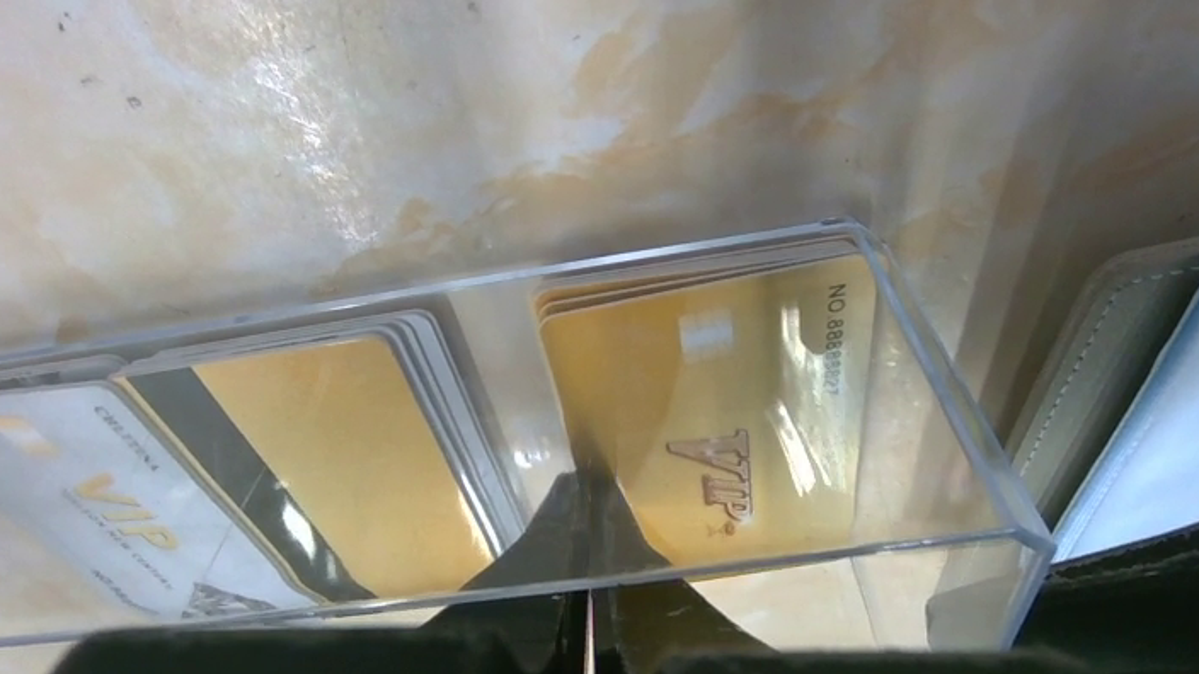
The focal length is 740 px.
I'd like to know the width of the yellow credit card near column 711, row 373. Around 55 millimetres, I'd say.
